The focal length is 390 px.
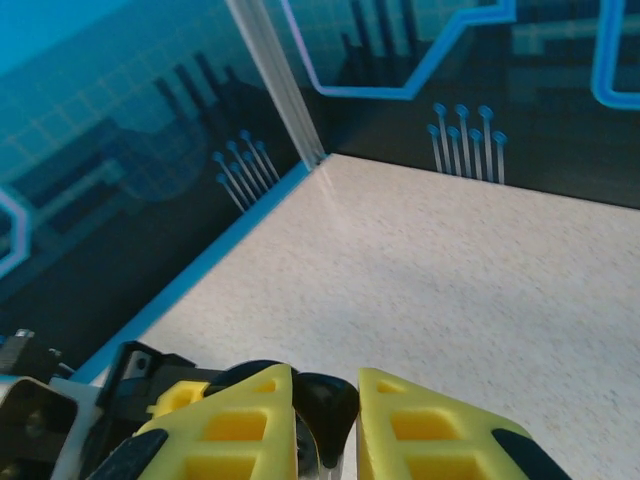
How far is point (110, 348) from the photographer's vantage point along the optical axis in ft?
2.29

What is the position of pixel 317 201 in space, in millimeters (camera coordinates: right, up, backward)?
(-8, 83, -762)

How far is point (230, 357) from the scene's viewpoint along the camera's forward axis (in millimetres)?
569

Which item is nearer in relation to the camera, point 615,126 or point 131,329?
point 615,126

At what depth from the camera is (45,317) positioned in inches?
24.81

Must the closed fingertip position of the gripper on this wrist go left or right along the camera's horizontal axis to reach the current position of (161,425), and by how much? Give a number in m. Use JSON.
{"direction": "left", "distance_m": 0.028}

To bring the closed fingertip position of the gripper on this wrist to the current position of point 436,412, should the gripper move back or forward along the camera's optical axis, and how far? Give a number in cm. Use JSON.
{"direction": "back", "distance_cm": 2.3}

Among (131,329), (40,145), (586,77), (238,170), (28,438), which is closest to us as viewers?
(28,438)

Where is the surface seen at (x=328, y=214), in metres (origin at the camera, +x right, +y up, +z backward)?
(0.013, 0.054, -0.721)

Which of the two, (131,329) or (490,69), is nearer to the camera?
(490,69)

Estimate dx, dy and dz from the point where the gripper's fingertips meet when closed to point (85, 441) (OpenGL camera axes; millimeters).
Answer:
(-109, -55, -83)

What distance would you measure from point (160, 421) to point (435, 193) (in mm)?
641

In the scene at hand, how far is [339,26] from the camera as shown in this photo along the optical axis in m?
0.62

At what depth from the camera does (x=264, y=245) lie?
0.72 metres

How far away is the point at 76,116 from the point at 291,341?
465mm

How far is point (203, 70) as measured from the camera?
2.280 ft

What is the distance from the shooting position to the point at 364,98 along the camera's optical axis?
2.282 feet

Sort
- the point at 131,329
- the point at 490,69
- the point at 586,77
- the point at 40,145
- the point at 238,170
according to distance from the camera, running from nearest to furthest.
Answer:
the point at 586,77, the point at 490,69, the point at 40,145, the point at 131,329, the point at 238,170

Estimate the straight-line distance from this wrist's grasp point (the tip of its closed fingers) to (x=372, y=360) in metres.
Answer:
0.41

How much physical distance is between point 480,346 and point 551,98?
12.47 inches

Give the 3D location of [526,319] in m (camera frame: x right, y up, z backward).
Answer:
(0.239, -0.088, -0.453)

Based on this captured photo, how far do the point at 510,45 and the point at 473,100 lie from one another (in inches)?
3.62

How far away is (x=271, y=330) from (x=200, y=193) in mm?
330

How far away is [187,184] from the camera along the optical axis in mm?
735

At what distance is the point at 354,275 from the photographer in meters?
0.59

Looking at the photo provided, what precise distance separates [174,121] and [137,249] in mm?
238

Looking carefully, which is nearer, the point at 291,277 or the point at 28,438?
the point at 28,438
